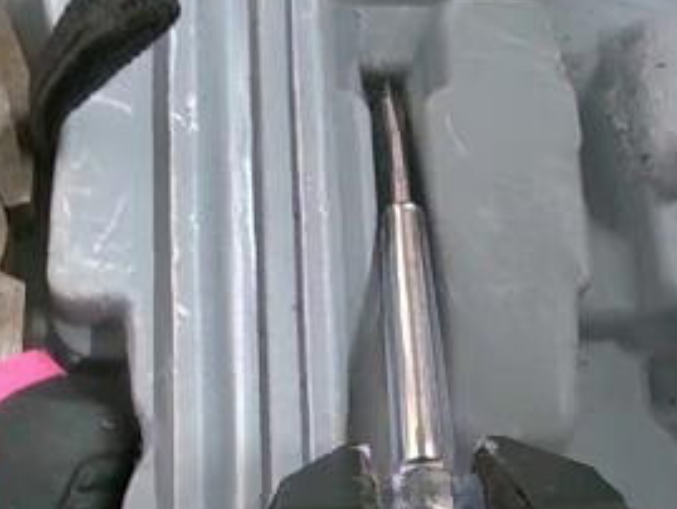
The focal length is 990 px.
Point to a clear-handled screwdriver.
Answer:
[401, 301]

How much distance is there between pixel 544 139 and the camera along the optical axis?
128 mm

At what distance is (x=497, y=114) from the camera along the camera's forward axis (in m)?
0.129

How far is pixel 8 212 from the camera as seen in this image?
0.378 feet

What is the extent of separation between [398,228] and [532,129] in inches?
0.92

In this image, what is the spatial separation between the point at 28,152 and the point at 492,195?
0.055m

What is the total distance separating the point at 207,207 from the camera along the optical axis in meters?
0.115

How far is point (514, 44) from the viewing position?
0.440 feet

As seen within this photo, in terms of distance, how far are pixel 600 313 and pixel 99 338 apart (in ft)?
0.203

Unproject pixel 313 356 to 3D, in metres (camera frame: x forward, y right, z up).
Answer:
(0.111, -0.003, -0.012)

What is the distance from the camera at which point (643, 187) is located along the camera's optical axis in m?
0.130

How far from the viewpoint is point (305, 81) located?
126 millimetres

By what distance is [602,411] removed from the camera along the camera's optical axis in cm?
12.1

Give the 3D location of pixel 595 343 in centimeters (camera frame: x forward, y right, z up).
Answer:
(12.4, 3.2, -1.1)

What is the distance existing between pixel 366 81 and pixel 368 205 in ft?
0.062

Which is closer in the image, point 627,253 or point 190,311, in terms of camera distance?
point 190,311
